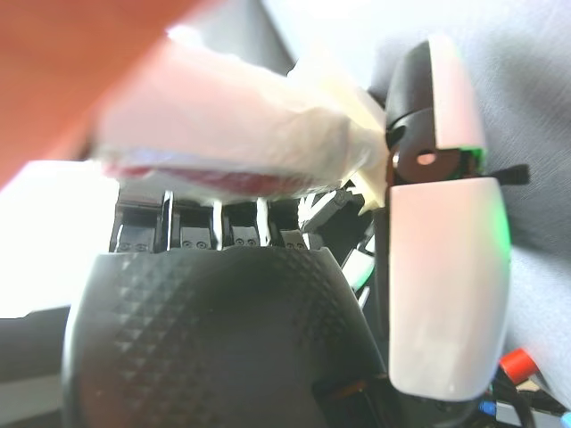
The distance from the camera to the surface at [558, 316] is 17.6 cm.
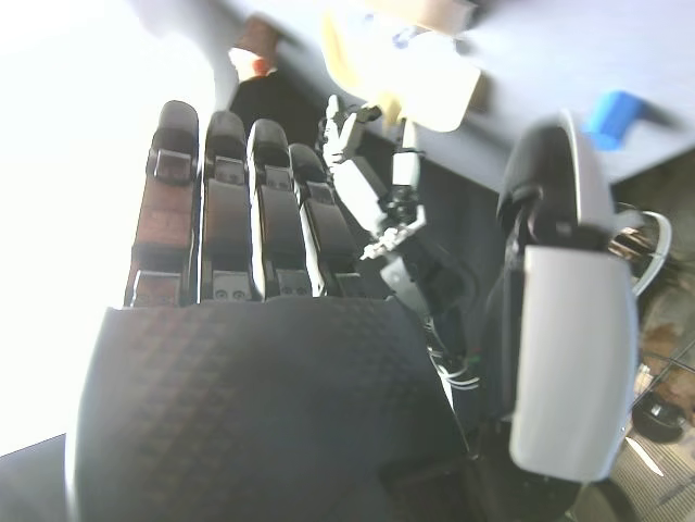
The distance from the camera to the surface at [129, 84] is 44.6 cm.
